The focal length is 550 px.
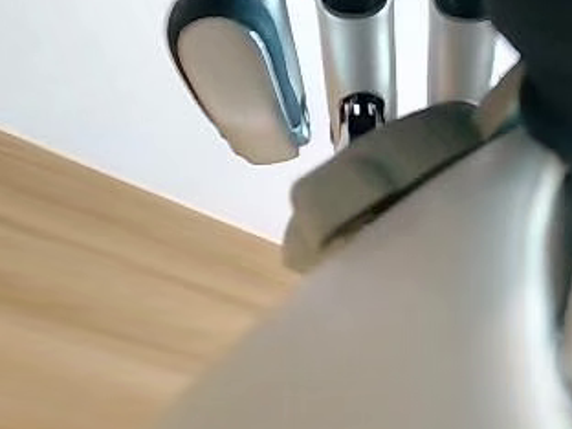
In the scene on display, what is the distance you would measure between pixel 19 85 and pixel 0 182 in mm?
23

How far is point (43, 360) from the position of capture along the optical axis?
14.5 cm

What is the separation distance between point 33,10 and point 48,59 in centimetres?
1.2

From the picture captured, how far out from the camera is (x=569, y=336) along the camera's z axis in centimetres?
7.1

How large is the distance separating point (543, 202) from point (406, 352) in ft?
0.096

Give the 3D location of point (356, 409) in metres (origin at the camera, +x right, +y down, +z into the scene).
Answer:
(0.009, 0.025, 0.070)

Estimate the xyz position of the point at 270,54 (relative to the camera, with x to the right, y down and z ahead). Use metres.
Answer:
(-0.002, -0.028, 0.099)

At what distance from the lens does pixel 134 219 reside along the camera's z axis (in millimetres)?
154

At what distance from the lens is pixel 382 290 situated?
0.262 ft

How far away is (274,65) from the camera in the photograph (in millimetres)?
101

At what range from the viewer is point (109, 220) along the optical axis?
15.3 cm

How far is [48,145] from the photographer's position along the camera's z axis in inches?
5.83

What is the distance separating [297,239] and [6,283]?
0.260 ft

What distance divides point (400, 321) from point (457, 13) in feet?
0.230

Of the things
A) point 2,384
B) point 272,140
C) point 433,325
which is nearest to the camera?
point 433,325

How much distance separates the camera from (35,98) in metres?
0.148

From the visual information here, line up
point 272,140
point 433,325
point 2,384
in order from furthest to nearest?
point 2,384, point 272,140, point 433,325

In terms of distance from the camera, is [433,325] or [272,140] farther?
[272,140]

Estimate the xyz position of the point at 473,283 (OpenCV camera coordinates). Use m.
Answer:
(0.026, 0.010, 0.073)

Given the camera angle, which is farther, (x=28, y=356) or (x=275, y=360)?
(x=28, y=356)

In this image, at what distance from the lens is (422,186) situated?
88mm

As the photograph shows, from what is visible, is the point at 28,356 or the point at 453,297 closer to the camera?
the point at 453,297

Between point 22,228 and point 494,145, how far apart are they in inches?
4.47
